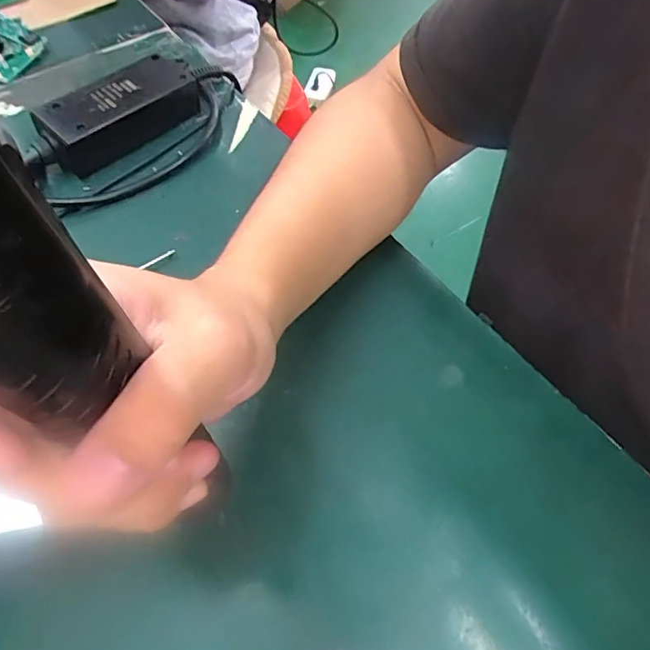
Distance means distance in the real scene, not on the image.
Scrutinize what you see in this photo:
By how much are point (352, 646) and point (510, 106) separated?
11.64 inches

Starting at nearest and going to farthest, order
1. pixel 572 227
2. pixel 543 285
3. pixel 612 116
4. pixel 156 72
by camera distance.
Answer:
pixel 612 116
pixel 572 227
pixel 543 285
pixel 156 72

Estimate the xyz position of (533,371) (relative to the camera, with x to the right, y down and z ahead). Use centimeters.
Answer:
(12.3, 2.8, 30.4)

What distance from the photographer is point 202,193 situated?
0.375 m

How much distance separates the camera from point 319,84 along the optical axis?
158.6 centimetres

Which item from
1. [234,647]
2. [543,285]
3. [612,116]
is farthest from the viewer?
[543,285]

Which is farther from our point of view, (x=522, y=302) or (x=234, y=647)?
(x=522, y=302)

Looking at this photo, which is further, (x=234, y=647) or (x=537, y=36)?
(x=537, y=36)

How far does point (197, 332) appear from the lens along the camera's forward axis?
0.150 meters

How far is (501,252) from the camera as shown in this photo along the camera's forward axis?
356mm

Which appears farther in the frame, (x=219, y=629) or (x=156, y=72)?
(x=156, y=72)

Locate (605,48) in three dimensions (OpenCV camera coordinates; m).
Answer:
(0.132, -0.130, 0.245)

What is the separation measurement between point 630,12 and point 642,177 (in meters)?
0.073

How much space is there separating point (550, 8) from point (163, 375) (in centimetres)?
25.5

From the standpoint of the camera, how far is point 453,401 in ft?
0.953

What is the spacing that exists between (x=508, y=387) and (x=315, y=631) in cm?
16.3

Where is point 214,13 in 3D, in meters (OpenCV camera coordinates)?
(-0.150, -0.422, 0.688)

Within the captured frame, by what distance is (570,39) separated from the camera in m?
0.254

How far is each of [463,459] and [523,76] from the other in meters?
0.209

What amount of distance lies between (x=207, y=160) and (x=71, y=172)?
0.101 m

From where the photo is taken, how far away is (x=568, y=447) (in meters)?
0.278

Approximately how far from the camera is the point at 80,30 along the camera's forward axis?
469 mm

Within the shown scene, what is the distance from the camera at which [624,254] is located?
0.903ft
